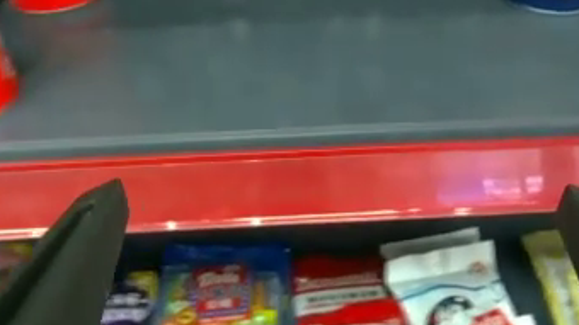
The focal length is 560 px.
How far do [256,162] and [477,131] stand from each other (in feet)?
0.39

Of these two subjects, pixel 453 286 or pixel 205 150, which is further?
pixel 453 286

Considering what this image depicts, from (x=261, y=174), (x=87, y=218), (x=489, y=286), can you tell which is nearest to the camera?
(x=87, y=218)

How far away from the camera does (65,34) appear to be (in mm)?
407

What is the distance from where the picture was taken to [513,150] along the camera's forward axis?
291mm

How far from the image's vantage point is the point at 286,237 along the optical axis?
0.75 metres

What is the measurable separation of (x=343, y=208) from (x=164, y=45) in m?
0.18

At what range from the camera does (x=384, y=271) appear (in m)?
0.71

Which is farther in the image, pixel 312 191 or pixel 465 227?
pixel 465 227

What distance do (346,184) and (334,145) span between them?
0.86 inches

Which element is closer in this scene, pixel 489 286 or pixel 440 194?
pixel 440 194

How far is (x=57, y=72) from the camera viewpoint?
364mm

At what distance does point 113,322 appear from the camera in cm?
67.0

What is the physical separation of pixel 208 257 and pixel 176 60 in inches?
15.72

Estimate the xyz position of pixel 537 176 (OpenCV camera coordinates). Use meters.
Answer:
(0.132, 0.008, 0.293)

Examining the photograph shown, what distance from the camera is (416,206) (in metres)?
0.29

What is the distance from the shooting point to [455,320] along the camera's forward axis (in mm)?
630

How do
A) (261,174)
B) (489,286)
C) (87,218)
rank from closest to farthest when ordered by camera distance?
1. (87,218)
2. (261,174)
3. (489,286)

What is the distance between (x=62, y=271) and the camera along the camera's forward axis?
0.10 metres

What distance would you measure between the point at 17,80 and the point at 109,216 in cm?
28.0

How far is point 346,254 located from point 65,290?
2.227 feet

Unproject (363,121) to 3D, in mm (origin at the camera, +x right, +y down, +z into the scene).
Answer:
(40, -21, 307)

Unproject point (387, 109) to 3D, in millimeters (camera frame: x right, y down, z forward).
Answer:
(55, -29, 316)
